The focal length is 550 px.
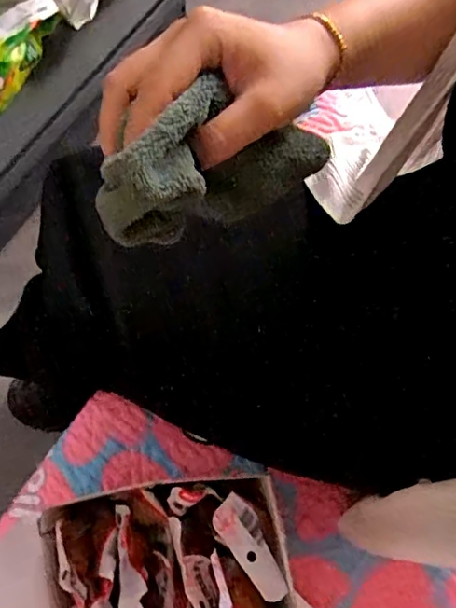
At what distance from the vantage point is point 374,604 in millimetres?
525

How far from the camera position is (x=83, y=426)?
56.7cm

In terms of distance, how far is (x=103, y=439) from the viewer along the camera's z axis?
56.1 centimetres

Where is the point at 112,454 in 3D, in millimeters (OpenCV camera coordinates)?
(-121, 157, 555)

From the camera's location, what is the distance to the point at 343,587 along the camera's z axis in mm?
528

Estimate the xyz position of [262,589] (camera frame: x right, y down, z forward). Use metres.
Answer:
(0.023, 0.205, 0.384)

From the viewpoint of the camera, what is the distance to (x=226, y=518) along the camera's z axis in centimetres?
39.3

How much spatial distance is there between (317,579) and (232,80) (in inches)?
18.38

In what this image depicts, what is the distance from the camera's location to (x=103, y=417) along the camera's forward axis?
572 mm

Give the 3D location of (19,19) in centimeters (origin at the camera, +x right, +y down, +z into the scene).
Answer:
(-30.8, -41.5, 79.8)

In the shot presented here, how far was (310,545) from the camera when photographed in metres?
0.55

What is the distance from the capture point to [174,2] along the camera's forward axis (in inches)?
42.05

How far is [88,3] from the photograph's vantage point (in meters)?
0.91

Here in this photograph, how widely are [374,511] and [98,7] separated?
3.064ft
